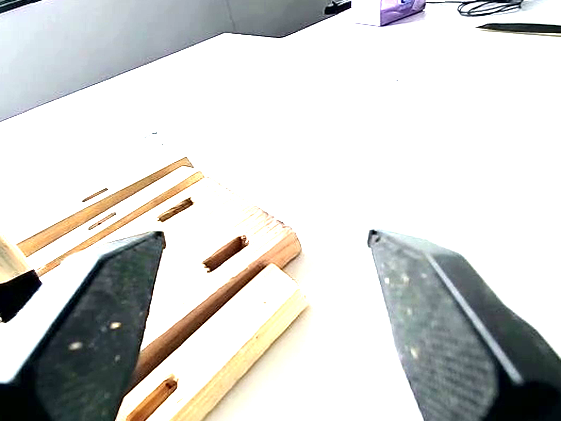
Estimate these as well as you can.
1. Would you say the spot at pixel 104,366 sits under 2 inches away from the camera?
No
